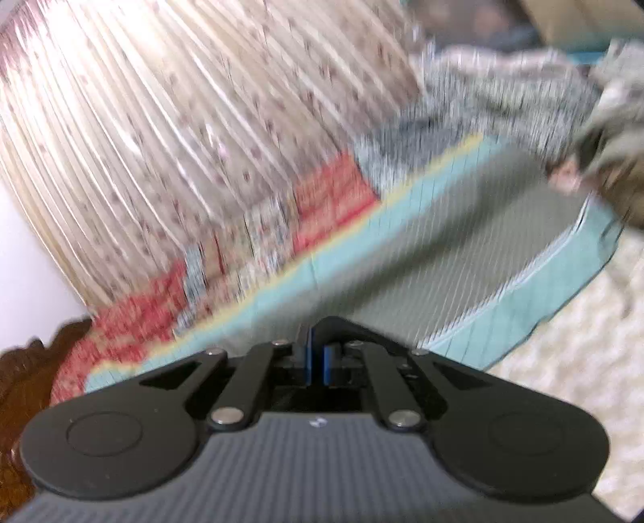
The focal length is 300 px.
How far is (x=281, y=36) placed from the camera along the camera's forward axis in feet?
3.172

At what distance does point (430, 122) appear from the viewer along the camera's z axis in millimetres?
844

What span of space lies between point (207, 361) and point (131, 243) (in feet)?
4.833

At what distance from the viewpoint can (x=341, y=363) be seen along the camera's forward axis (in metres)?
0.096

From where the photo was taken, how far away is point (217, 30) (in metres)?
0.928

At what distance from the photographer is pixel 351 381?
0.306 feet

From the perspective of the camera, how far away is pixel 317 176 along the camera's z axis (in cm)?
102.1

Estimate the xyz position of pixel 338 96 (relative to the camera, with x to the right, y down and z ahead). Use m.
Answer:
(0.078, -0.685, 1.106)

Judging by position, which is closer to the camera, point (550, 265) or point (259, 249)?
point (550, 265)

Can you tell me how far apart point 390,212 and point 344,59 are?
865 mm

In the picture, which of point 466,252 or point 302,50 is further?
point 302,50

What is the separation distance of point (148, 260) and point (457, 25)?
162.7cm

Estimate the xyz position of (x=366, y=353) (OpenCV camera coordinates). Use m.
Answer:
(0.015, 0.029, 0.093)

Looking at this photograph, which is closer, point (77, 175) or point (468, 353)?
point (468, 353)

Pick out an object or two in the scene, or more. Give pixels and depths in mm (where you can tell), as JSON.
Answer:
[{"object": "carved wooden bedpost", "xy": [24, 386]}, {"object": "pleated curtain", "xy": [161, 141], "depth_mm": 1089}]

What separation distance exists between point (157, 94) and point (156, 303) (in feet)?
2.880

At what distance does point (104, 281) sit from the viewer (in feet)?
4.331

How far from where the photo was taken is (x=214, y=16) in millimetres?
897
